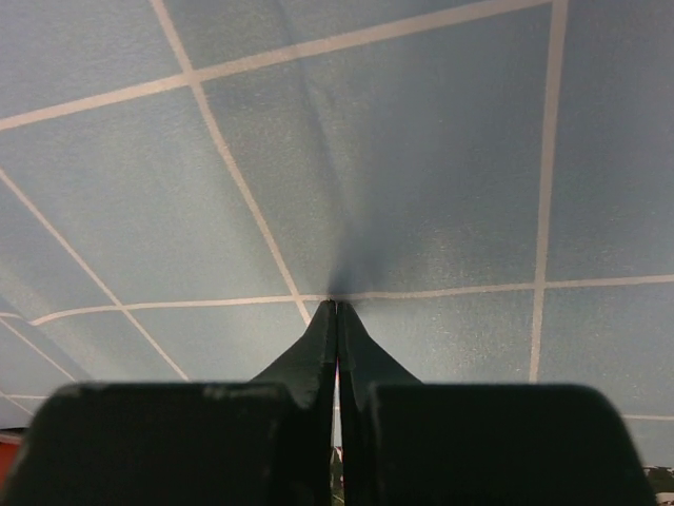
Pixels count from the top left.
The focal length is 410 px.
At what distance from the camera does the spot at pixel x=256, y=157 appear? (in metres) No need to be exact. about 0.12 metres
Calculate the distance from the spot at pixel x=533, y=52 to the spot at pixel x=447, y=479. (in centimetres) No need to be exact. about 9 centimetres
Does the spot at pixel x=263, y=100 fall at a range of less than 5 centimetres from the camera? no
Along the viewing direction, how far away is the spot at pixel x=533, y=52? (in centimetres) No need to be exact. about 9 centimetres
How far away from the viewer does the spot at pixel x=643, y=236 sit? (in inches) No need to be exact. about 4 inches
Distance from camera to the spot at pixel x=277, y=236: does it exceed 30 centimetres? no
